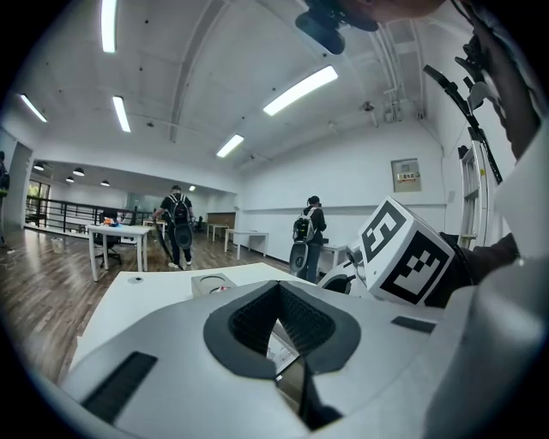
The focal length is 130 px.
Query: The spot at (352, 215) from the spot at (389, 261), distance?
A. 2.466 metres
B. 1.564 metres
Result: A. 2.466 metres
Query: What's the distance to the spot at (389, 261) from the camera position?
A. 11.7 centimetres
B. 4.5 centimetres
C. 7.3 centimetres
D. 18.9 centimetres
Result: C. 7.3 centimetres
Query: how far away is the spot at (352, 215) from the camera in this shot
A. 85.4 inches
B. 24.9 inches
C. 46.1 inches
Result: A. 85.4 inches
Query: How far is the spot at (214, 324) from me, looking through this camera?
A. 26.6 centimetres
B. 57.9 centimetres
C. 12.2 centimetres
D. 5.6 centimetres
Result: D. 5.6 centimetres
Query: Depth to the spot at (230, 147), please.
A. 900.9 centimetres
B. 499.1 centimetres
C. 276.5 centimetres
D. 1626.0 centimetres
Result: C. 276.5 centimetres
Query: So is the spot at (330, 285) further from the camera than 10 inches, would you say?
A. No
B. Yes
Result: A. No
